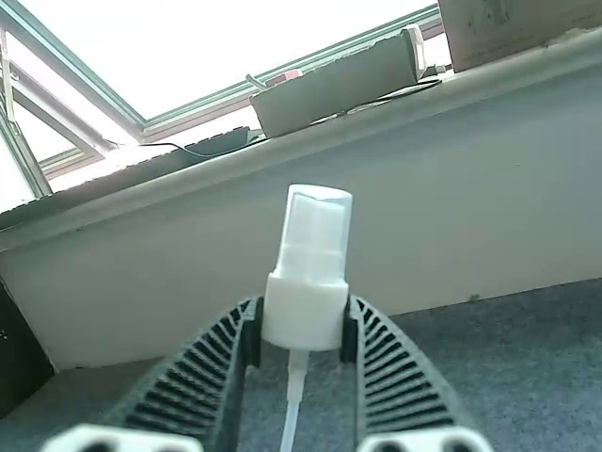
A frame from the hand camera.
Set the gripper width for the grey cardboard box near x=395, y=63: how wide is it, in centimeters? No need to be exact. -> Roughly 5 cm.
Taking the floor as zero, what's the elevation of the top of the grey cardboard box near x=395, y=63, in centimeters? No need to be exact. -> Its top is 31 cm up.
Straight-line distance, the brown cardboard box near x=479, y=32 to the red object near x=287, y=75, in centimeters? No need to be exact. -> Around 21 cm.
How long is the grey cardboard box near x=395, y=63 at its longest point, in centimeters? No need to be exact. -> Roughly 18 cm.
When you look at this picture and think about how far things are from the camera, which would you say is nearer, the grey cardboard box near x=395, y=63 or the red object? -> The closer one is the grey cardboard box.
